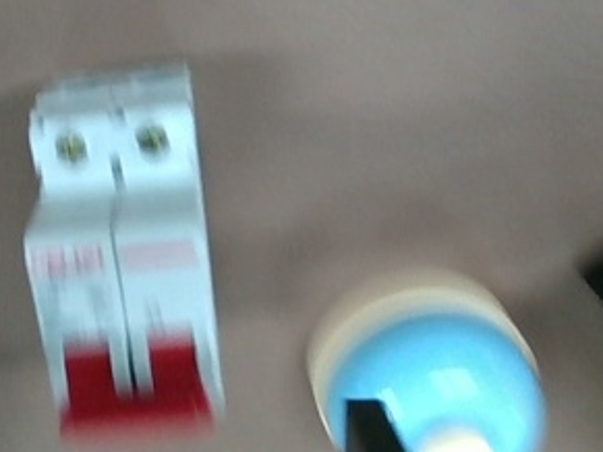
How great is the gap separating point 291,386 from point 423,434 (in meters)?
0.052

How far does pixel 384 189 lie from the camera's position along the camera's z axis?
0.761ft

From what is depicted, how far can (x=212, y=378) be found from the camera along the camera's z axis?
0.171m

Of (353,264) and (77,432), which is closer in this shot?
(77,432)

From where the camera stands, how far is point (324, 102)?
217mm

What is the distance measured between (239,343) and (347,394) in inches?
1.48

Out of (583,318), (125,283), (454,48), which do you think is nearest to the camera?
(125,283)

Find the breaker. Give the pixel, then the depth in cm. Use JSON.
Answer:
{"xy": [123, 253], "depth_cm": 15.8}

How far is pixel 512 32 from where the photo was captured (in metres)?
0.216

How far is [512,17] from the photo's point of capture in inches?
8.42

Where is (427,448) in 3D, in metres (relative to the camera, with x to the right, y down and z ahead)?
(0.031, 0.056, 0.221)

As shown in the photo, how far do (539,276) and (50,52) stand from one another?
155 millimetres

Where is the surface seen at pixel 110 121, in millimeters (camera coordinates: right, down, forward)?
(-41, -22, 168)

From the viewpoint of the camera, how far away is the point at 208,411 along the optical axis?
0.169 m

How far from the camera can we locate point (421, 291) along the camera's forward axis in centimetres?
23.9

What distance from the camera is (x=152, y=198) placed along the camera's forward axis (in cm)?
16.8

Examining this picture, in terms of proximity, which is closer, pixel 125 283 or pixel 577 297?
pixel 125 283

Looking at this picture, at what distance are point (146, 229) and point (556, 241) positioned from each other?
0.136 meters
